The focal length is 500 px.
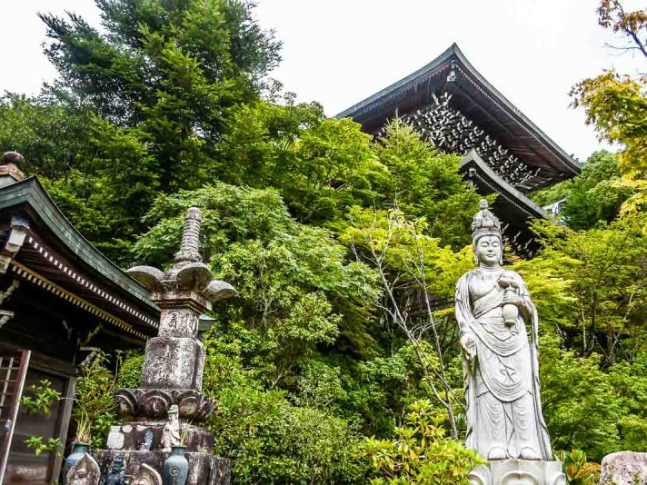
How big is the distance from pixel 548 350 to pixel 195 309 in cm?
610

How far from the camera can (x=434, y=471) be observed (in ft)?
11.0

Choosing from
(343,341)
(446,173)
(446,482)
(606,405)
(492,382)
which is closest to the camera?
(446,482)

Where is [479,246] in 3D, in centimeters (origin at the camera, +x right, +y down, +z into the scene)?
(156, 4, 499)

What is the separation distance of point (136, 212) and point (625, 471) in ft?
36.7

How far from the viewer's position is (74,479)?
397cm

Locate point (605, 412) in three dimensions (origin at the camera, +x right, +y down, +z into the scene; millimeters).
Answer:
(4855, 2931, 8534)

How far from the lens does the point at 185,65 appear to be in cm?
1268

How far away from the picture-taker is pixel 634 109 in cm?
614

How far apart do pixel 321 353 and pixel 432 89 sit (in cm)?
1045

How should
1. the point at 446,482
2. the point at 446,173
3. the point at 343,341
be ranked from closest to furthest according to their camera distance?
the point at 446,482 → the point at 343,341 → the point at 446,173

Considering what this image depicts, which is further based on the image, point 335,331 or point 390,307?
point 390,307

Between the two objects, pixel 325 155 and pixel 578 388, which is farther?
pixel 325 155

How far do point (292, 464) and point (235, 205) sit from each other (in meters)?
5.15

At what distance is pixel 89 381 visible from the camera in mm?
6979

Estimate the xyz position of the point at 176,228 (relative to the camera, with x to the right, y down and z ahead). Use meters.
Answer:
(-2.84, -0.27, 9.86)

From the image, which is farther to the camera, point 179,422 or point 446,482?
point 179,422

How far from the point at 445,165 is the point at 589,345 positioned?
618cm

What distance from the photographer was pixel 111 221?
39.9 ft

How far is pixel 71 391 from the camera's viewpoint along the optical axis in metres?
8.13

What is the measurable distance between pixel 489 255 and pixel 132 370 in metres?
5.76

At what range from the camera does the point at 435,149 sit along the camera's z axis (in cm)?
1721

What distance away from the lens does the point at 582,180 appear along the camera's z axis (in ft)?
72.7
